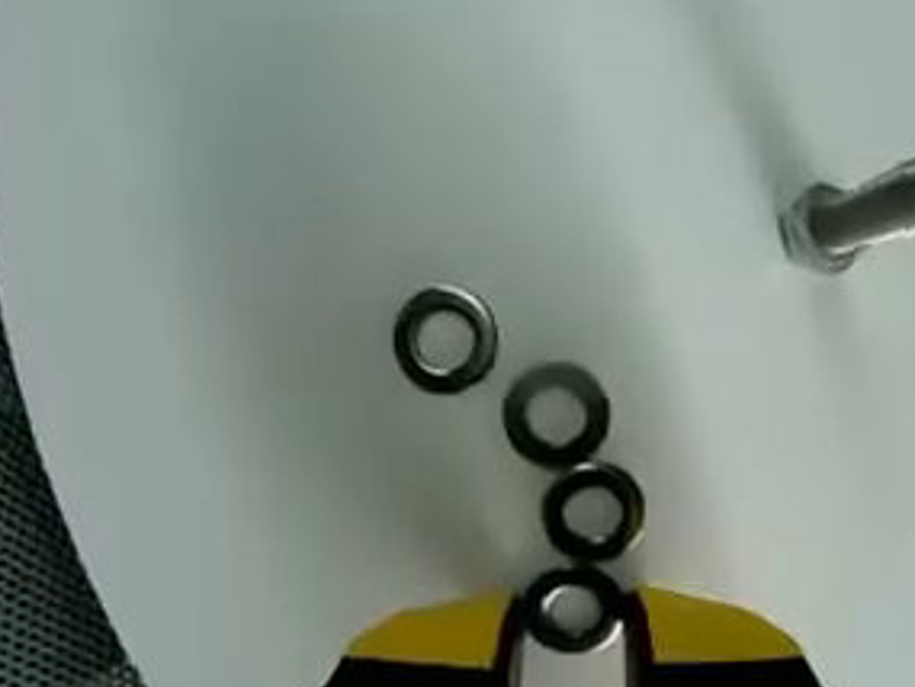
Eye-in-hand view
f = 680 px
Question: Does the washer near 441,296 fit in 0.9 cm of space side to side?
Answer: Nope

